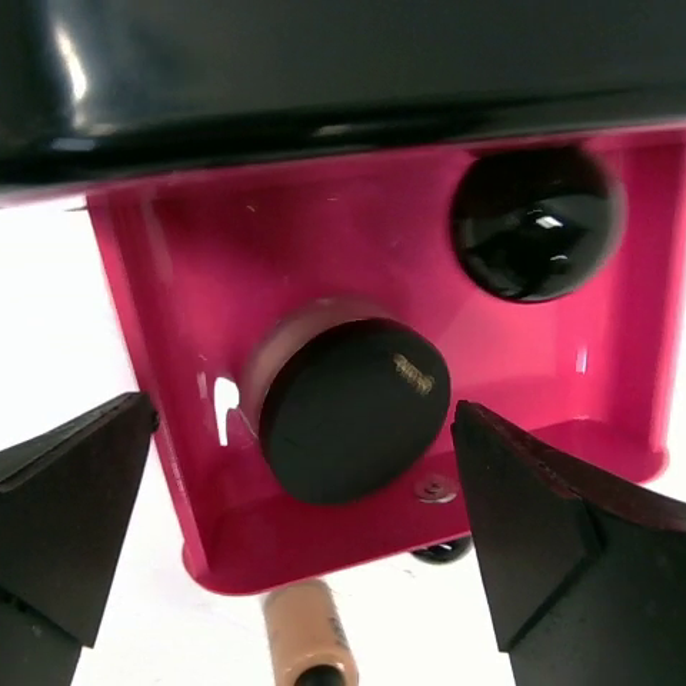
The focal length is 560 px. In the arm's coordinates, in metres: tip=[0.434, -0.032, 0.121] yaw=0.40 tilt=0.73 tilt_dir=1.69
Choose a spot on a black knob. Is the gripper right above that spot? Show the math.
Black knob: pixel (536, 222)
Spot straight below the gripper: (286, 392)
Error right in the image ~ 0.031 m
Error up in the image ~ 0.048 m
Image right, in the arm's axes = (cos(yaw), sin(yaw)) = (cos(0.40), sin(0.40)) = (0.921, 0.389)
Image up, in the arm's axes = (-sin(yaw), cos(yaw)) = (-0.389, 0.921)
Move = error right * image right + error up * image up = 0.031 * (0.921, 0.389) + 0.048 * (-0.389, 0.921) = (0.010, 0.056) m
New position = tip + move = (0.434, -0.032) + (0.010, 0.056) = (0.444, 0.024) m
Distance to move = sqrt(0.010**2 + 0.056**2) = 0.057 m
Lined up (within 0.02 m)? 0.057 >= 0.02, so no
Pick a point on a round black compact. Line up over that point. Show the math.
Round black compact: pixel (350, 409)
Spot straight below the gripper: (286, 392)
Error right in the image ~ 0.020 m
Error up in the image ~ -0.007 m
Image right, in the arm's axes = (cos(yaw), sin(yaw)) = (cos(0.40), sin(0.40)) = (0.921, 0.389)
Image up, in the arm's axes = (-sin(yaw), cos(yaw)) = (-0.389, 0.921)
Move = error right * image right + error up * image up = 0.020 * (0.921, 0.389) + (-0.007) * (-0.389, 0.921) = (0.021, 0.001) m
New position = tip + move = (0.434, -0.032) + (0.021, 0.001) = (0.455, -0.031) m
Distance to move = sqrt(0.021**2 + 0.001**2) = 0.021 m
Lined up before moving (within 0.02 m)? 0.021 >= 0.02, so no
